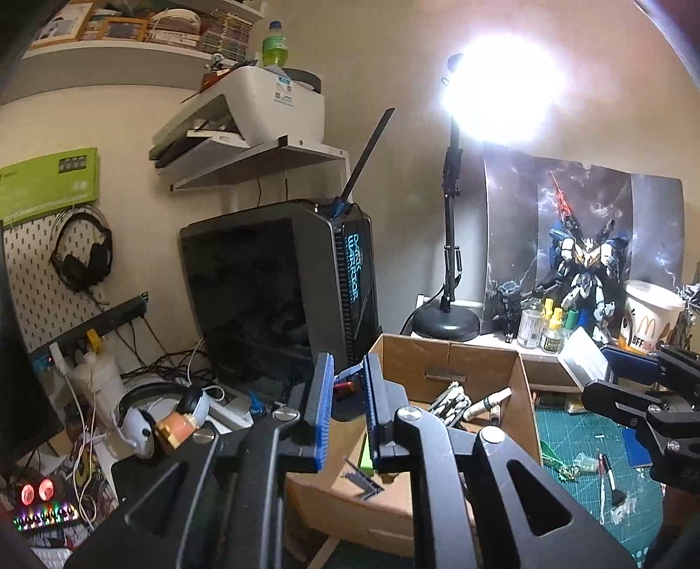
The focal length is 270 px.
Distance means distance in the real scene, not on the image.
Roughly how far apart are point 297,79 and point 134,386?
2.720 ft

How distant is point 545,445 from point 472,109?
683 mm

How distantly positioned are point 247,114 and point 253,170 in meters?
0.221

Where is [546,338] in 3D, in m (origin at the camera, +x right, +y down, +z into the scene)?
(0.368, 0.084, 0.404)

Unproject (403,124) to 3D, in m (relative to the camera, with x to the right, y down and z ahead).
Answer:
(0.129, -0.407, 0.553)

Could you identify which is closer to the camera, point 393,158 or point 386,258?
point 393,158

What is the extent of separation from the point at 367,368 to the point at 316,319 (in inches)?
15.63

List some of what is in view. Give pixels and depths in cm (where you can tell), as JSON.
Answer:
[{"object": "figurine", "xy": [174, 429], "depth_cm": 34.2}, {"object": "black PC tower", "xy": [280, 293], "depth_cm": 52.4}, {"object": "robot model", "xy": [582, 267]}, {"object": "paper cup", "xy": [647, 319]}]

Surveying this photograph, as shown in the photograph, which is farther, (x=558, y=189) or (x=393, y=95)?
(x=393, y=95)

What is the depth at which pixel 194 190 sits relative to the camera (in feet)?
2.371

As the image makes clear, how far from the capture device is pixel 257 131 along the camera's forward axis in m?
0.405

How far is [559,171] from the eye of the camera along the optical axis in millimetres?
423

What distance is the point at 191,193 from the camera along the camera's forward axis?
719mm

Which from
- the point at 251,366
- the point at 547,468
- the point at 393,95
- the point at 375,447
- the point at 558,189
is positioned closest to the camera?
the point at 375,447

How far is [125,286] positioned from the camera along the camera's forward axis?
22.52 inches

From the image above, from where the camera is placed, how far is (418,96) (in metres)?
0.510

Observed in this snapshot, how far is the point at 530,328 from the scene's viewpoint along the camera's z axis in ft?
1.372

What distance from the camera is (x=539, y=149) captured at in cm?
43.1
